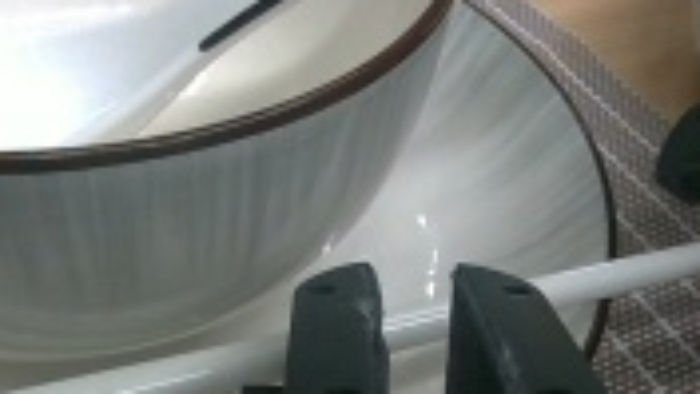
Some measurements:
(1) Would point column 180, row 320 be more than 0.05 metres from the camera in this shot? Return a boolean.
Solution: true
